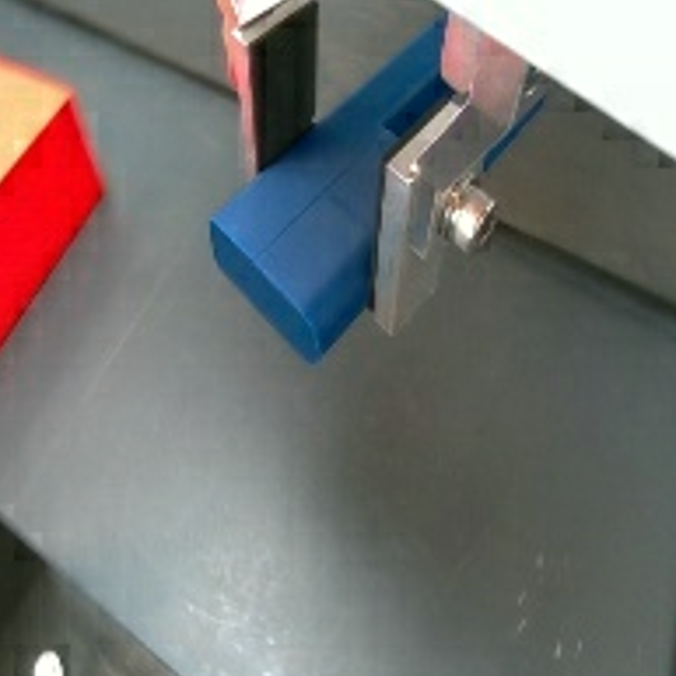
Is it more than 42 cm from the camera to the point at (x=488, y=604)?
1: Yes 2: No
2
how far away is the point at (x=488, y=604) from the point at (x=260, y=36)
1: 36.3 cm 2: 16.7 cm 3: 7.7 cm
2
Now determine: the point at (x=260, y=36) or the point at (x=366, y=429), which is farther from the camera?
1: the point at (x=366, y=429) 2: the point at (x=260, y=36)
1
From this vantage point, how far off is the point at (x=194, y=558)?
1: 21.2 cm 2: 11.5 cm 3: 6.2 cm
1
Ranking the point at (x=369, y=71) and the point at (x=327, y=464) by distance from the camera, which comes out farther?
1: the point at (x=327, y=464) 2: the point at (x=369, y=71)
2
